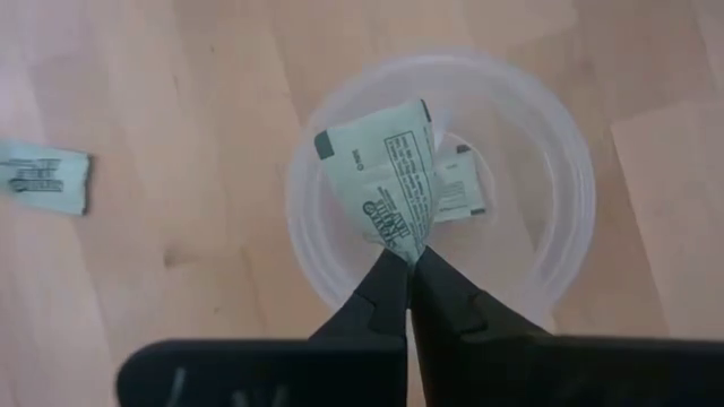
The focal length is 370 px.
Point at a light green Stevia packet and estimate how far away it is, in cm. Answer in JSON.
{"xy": [43, 171], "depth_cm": 20.2}
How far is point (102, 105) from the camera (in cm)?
19.7
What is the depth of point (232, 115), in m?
0.19
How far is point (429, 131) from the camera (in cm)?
9.6
